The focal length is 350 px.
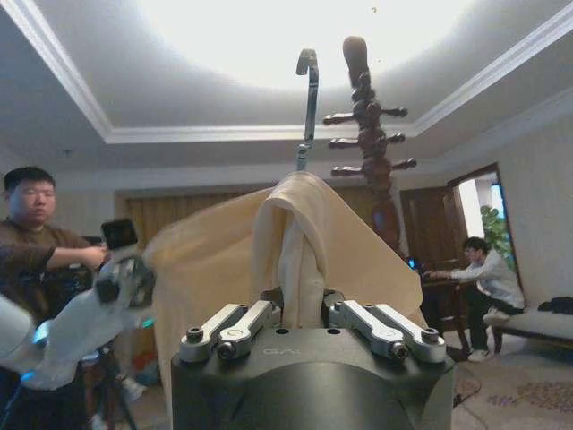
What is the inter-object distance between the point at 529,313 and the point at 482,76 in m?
2.282

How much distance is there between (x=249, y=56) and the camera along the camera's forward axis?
248.2cm

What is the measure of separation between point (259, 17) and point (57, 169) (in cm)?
322.5

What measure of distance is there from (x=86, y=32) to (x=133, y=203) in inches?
115.08

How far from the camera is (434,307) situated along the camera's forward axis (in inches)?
144.56

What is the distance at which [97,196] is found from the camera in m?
4.234

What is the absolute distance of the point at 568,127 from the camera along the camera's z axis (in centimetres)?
340.2

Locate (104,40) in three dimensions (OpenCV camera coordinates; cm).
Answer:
(-112.8, -112.2, 219.4)

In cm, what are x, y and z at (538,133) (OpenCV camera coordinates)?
(274.0, -90.6, 370.1)

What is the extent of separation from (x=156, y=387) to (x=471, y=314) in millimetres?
3255

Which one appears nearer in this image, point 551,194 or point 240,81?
point 240,81

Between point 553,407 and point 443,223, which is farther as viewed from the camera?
point 443,223

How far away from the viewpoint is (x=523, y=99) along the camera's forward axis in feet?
11.301

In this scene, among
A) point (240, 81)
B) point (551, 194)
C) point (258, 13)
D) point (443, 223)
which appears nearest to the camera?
point (258, 13)

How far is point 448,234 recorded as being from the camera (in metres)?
4.962

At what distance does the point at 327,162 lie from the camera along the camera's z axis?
4846 mm

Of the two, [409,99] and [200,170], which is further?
[200,170]

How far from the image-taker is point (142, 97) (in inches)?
114.16

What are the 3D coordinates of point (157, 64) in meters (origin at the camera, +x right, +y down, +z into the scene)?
(-0.893, -1.090, 2.478)

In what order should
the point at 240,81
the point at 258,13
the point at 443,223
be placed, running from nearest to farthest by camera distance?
the point at 258,13 → the point at 240,81 → the point at 443,223

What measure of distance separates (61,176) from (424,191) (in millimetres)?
4790

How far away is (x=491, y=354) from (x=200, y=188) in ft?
12.431

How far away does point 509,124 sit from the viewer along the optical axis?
4.029m
